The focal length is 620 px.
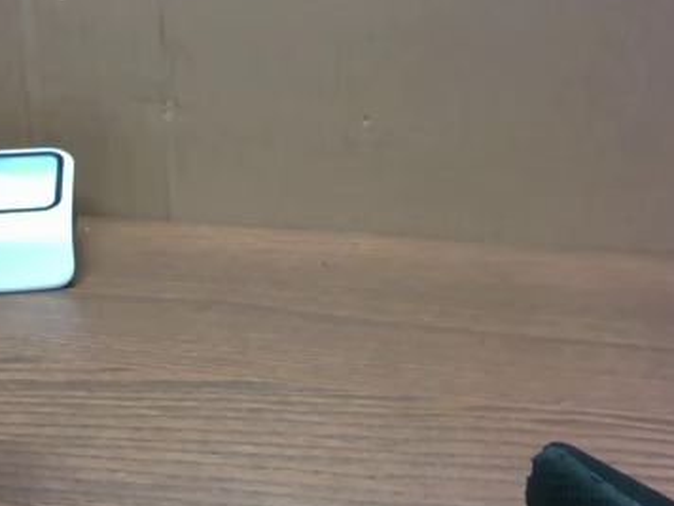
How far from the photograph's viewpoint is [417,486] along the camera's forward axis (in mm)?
345

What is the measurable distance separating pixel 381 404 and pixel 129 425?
0.522 ft

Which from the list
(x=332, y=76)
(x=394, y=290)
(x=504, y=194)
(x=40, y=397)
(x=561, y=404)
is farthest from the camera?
(x=504, y=194)

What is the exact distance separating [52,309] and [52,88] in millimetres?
253

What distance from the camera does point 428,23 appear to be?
0.559 m

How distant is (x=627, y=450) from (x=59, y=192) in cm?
45.4

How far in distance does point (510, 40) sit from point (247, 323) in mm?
338

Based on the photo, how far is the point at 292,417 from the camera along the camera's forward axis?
1.253ft

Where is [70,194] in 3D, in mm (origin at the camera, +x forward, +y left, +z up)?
(503, 230, 51)

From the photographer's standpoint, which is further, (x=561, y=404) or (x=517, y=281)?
(x=517, y=281)

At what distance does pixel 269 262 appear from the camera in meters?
0.572

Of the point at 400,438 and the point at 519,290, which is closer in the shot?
the point at 400,438

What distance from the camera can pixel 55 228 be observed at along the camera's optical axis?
0.473 m

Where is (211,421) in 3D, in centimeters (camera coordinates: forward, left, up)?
(37.0, 7.7, -10.3)

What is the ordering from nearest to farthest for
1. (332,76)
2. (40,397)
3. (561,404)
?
(40,397), (561,404), (332,76)

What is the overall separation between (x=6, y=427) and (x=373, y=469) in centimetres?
21.8

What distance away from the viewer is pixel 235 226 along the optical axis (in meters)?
0.640

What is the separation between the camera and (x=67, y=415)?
359 mm

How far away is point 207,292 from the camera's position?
20.09 inches

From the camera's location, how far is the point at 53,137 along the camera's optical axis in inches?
23.82

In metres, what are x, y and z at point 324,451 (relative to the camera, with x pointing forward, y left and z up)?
(0.358, 0.008, -0.115)

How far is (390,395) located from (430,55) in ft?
1.039

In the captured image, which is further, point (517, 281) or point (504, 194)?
point (504, 194)
